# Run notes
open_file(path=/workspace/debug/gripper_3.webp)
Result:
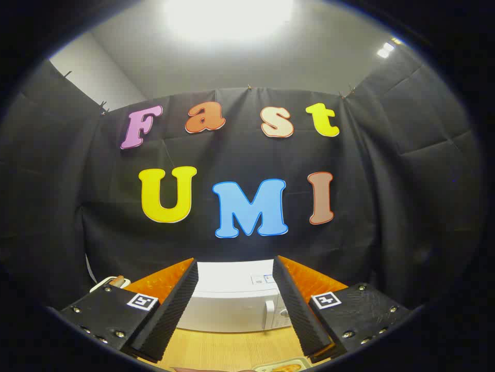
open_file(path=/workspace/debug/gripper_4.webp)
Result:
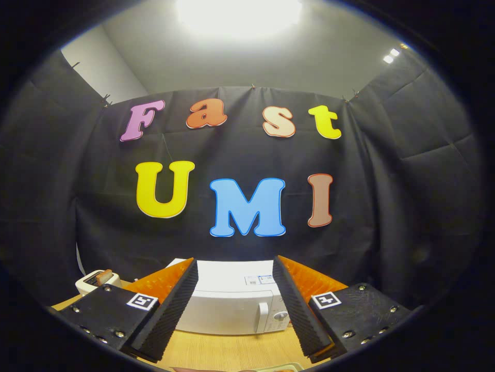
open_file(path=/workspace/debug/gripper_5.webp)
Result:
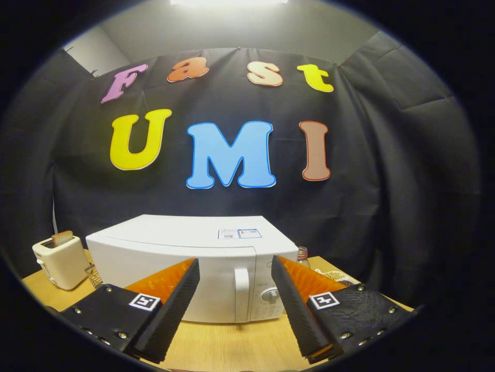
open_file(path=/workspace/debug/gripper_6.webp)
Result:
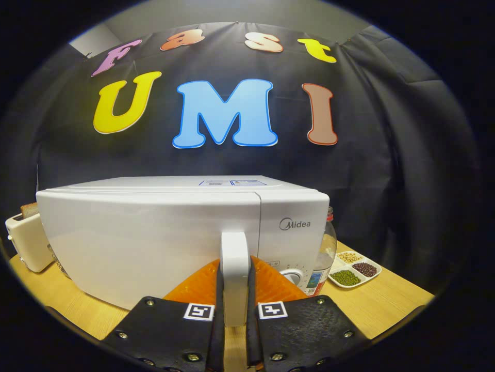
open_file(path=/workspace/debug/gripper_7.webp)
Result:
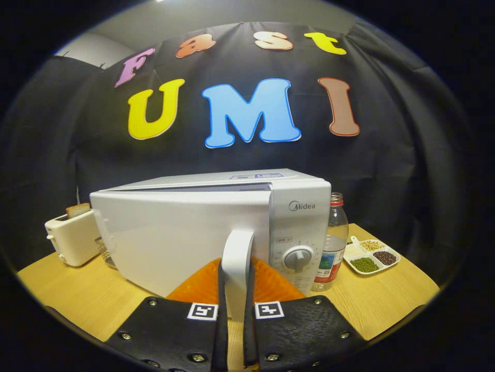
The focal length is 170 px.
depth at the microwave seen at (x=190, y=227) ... 0.14 m
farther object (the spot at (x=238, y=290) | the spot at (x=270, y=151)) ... the spot at (x=270, y=151)
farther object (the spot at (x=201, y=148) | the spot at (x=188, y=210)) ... the spot at (x=201, y=148)
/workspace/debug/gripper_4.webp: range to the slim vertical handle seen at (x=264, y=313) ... 0.30 m
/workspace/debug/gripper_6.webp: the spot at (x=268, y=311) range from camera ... 0.06 m
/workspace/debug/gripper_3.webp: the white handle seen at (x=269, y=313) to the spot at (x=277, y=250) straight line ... 0.39 m
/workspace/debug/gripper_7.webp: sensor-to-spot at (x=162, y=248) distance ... 0.16 m
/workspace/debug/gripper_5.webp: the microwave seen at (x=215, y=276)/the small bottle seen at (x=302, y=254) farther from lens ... the small bottle
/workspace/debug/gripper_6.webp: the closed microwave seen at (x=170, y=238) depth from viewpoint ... 0.13 m
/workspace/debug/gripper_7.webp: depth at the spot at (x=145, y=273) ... 0.19 m
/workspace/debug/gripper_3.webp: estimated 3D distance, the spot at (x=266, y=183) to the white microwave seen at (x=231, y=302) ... 0.56 m
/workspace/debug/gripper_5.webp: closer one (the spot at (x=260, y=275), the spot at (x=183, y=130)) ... the spot at (x=260, y=275)
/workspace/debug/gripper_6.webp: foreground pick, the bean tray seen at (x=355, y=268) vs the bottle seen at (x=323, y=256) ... the bottle
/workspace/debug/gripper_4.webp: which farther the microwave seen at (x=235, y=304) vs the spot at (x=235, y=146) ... the spot at (x=235, y=146)
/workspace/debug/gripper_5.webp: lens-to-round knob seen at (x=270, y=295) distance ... 0.23 m
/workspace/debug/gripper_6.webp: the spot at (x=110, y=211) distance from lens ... 0.11 m
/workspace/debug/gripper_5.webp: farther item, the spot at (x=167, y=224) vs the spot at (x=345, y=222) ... the spot at (x=345, y=222)
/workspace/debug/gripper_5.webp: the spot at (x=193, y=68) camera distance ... 0.62 m
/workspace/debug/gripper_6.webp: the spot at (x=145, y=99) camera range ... 0.44 m
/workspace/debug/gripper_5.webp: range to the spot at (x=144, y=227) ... 0.32 m
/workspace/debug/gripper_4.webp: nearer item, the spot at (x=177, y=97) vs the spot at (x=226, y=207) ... the spot at (x=226, y=207)
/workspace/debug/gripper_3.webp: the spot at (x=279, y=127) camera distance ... 0.84 m
